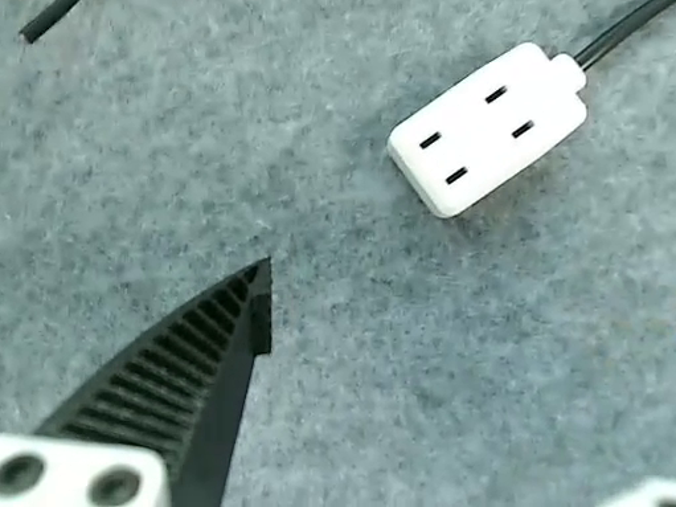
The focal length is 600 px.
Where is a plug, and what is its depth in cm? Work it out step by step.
Location: (517, 106)
Endpoints: (410, 182), (577, 66)
Size in pixels = sqrt((577 - 410)^2 + (182 - 66)^2) = 203 px
Real size ≈ 5.5 cm
Depth = focal length * real size / size in pixels = 600 * 5.5 / 203 = 16.3 cm
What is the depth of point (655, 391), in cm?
16.9
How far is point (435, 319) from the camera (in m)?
0.18
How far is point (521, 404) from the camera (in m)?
0.17
